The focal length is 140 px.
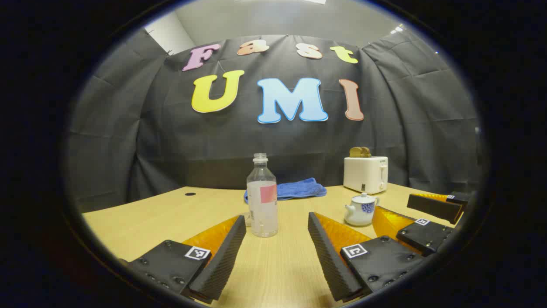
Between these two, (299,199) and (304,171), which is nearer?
(299,199)

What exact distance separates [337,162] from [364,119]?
37.0cm

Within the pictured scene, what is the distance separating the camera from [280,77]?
2.353ft

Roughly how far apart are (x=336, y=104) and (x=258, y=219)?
2.518 feet

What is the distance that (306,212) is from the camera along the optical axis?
406mm

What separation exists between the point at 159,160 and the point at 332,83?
48.57 inches

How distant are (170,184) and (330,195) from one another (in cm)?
92.4

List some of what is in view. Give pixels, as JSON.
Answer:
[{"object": "pale grey wall", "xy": [272, 17]}]

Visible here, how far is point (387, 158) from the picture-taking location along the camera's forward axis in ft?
1.49

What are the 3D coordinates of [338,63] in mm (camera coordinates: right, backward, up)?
(476, -727, 749)

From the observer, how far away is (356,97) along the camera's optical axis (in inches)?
28.12

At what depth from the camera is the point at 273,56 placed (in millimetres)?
730

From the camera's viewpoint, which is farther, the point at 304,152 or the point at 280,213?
the point at 304,152

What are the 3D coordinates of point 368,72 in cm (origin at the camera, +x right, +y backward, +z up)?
(76.1, -73.5, 74.9)

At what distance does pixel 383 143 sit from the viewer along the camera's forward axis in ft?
2.31

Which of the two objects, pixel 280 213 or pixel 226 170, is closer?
pixel 280 213

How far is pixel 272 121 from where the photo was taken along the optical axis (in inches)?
27.37

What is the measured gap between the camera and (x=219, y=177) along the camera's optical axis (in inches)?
27.73
